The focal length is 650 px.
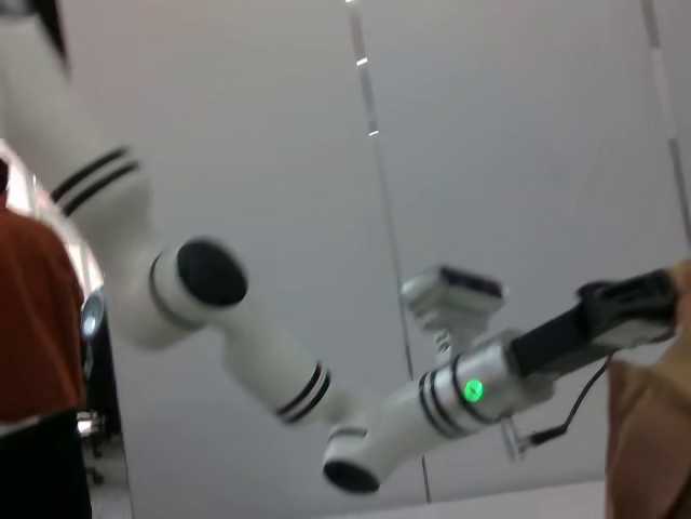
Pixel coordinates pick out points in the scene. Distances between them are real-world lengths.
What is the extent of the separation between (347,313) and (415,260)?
117mm

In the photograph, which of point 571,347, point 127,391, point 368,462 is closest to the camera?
point 571,347

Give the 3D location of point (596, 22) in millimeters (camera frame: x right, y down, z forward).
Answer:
(339, -332, 919)

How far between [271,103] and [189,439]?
0.461m

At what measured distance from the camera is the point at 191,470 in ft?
2.833

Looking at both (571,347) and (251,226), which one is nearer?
(571,347)

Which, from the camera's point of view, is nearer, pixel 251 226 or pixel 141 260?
pixel 141 260

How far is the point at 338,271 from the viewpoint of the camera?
882 mm

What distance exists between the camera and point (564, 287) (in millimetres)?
899

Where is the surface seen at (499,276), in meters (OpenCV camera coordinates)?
(0.200, 0.021, 0.894)

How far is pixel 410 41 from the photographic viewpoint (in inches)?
35.68

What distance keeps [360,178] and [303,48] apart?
0.194 meters

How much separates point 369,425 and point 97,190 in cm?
27.3

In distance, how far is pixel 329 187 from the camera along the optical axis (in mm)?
887

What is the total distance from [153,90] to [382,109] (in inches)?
12.13

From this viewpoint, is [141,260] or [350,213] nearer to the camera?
[141,260]

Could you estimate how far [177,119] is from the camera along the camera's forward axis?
879 mm

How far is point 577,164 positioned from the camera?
0.908m

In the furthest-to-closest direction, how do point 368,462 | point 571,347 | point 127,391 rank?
1. point 127,391
2. point 368,462
3. point 571,347

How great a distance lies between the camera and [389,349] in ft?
2.892

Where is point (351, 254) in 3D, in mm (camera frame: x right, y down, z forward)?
(-2, -9, 884)

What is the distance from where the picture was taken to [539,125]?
0.908m

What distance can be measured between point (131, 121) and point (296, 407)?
53.0cm
